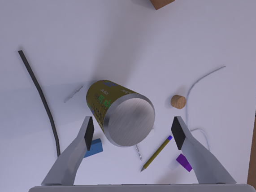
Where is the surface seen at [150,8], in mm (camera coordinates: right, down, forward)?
(41, -161, 260)

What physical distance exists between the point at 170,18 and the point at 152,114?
0.221 m

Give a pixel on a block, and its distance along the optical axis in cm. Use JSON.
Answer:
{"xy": [94, 148], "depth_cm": 26.3}

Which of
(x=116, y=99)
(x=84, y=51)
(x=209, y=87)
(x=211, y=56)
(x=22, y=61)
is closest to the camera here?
(x=116, y=99)

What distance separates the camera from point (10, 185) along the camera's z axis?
0.227 meters

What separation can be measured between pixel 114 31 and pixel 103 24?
2.2 cm

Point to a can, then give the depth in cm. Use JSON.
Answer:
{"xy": [120, 113], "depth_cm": 14.4}

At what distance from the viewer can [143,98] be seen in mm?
153

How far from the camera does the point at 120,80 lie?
0.880ft

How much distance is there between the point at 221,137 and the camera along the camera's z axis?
0.479 meters

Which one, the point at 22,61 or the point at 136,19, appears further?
the point at 136,19

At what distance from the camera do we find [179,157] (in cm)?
39.8

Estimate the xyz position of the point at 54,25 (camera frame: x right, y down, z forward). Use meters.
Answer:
(-0.108, -0.104, 0.202)

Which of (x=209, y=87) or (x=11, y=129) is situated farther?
(x=209, y=87)

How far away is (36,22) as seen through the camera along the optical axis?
0.634 ft

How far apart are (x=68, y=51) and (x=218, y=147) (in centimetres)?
55.0

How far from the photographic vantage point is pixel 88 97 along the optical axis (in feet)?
0.732

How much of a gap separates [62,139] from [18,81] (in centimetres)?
11.7

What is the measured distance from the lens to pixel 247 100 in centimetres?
49.0

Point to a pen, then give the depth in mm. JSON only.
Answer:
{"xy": [156, 153], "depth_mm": 349}

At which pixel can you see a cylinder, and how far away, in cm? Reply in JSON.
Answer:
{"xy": [178, 102], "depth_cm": 32.0}
